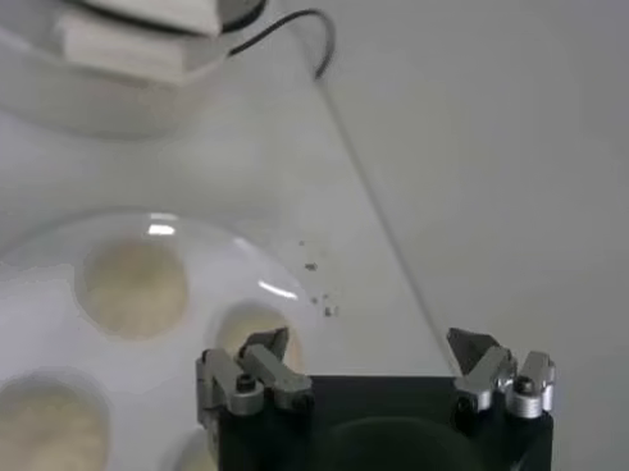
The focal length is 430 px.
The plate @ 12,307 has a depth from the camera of 308 mm.
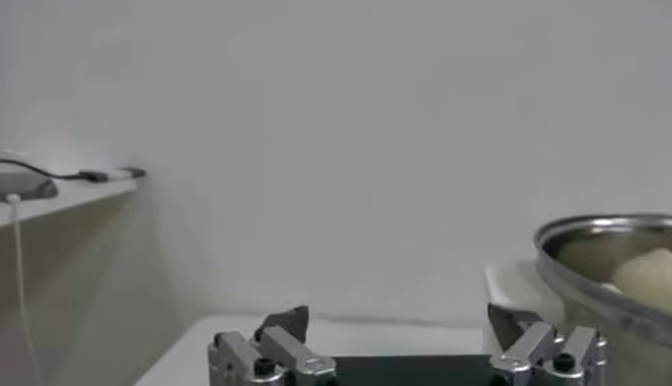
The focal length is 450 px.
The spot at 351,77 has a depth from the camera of 625 mm.
